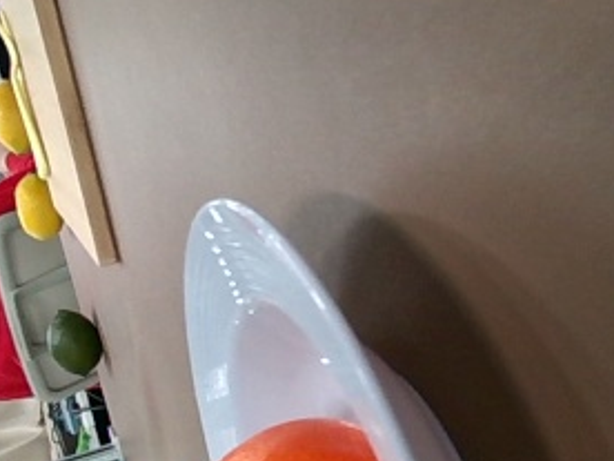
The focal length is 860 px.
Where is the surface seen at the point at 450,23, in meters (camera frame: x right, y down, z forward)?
(0.029, -0.041, 0.176)

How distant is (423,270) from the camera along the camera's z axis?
0.211 m

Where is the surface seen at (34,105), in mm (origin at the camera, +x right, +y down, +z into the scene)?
(-264, -119, 924)

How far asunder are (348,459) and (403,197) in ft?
0.212

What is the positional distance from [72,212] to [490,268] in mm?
722

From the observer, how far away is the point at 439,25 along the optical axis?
0.181m

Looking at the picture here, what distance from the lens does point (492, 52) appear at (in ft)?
0.538

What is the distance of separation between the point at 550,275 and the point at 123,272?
2.030ft

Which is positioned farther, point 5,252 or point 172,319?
point 5,252

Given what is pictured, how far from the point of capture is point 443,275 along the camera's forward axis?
20.1 centimetres

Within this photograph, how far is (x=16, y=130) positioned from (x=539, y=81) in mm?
1018

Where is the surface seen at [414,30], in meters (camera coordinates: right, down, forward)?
(0.024, -0.042, 0.190)

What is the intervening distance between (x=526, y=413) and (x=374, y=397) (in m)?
0.038

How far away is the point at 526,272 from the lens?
167 mm

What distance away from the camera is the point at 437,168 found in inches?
7.60

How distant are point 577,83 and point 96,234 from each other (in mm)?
647

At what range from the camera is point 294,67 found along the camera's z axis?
26.4 cm

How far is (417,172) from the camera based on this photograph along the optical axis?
20.3 cm

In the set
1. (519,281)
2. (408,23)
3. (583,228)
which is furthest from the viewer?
(408,23)

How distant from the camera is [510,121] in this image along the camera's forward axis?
6.40 inches

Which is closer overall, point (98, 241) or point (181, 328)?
point (181, 328)

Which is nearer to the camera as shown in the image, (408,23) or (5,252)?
(408,23)

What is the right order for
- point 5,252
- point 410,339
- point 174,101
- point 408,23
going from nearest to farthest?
1. point 408,23
2. point 410,339
3. point 174,101
4. point 5,252
